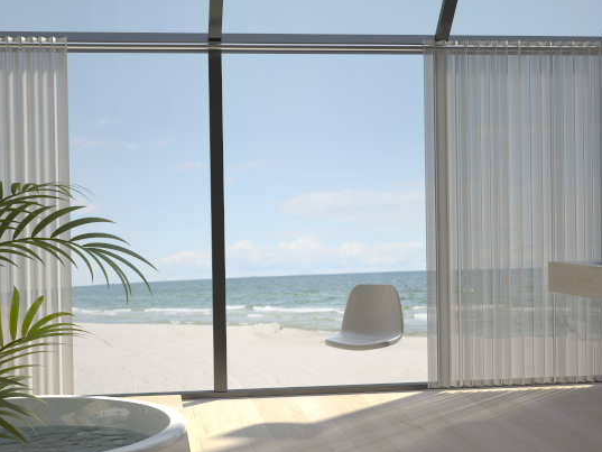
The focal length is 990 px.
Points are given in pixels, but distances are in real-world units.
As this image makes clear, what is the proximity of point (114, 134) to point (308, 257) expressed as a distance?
12.1 feet

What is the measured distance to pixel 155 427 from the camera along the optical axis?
472 cm

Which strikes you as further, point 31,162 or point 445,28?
point 445,28

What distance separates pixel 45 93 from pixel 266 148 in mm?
10636

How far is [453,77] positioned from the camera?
234 inches

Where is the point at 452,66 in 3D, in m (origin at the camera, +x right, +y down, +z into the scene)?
(0.90, -0.95, 5.94)

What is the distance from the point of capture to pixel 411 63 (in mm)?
16172

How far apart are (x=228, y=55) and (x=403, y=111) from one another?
298 centimetres

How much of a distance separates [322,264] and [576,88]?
10342mm

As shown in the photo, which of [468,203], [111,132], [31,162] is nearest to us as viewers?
[31,162]

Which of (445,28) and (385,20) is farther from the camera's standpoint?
(385,20)

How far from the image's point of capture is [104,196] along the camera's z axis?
15748 mm

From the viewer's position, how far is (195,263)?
16.1m

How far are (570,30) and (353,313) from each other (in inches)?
452

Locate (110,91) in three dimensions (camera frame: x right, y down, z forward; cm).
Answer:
(-304, -214, 1577)

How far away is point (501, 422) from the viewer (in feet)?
16.6

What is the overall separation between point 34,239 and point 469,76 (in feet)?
14.0

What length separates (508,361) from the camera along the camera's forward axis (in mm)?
6005

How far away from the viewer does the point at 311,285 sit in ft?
53.3

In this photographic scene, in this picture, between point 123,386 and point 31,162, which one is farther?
point 123,386

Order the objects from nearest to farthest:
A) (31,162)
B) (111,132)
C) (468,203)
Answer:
(31,162) < (468,203) < (111,132)

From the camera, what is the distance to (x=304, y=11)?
53.2ft

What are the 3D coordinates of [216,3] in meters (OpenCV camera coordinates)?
(-0.48, -1.27, 5.66)
